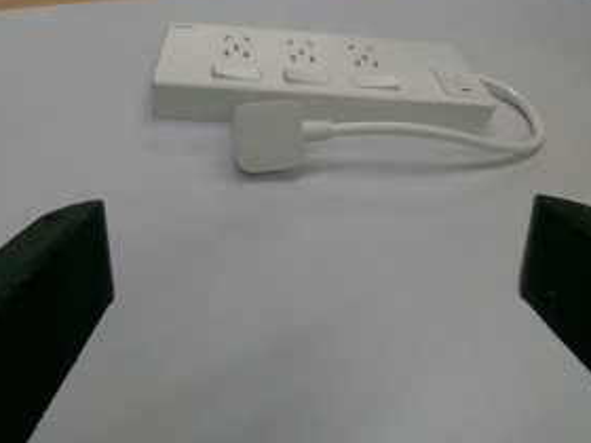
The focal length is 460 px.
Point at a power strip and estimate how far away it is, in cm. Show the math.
Location: (353, 79)
Opposite edges: (156, 69), (487, 89)
Span in the image = sqrt((487 - 156)^2 + (89 - 69)^2) = 332 px
Physical span ≈ 21.1 cm
Distance from the camera = focal length * physical span / span in the image = 460 * 21.1 / 332 = 29.2 cm
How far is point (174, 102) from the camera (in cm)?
27.3
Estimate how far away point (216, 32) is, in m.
0.32
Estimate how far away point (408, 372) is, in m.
0.17
